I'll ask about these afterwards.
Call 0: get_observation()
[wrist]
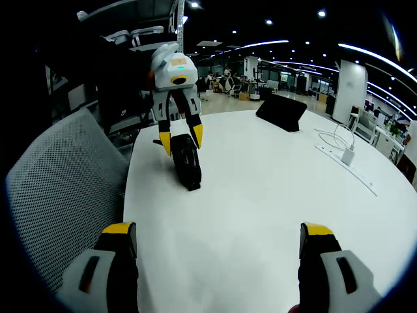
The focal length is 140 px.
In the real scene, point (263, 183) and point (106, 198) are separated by 32 centimetres, point to point.
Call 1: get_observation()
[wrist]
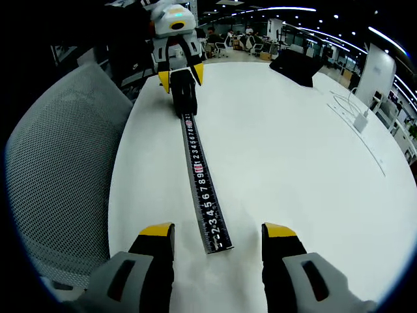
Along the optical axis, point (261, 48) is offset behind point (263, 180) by 326 centimetres.
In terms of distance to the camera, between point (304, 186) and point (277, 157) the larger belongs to point (277, 157).
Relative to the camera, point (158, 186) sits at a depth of 17 centimetres.
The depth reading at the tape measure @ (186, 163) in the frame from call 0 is 24 centimetres.
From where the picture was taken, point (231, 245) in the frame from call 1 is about 11 centimetres away.
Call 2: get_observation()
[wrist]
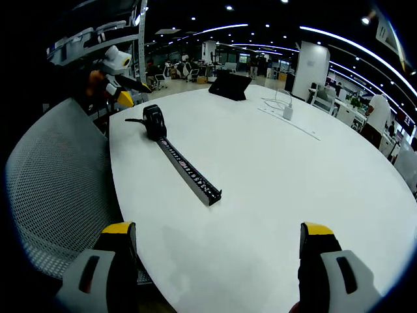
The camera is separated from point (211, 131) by 39 centimetres.
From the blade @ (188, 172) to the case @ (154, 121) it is 17 centimetres.
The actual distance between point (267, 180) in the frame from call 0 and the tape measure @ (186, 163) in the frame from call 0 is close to 17 centimetres.
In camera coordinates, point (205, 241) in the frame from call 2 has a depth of 17 centimetres.
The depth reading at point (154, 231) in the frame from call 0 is 18 centimetres.
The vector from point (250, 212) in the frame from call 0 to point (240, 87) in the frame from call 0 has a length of 534 centimetres.
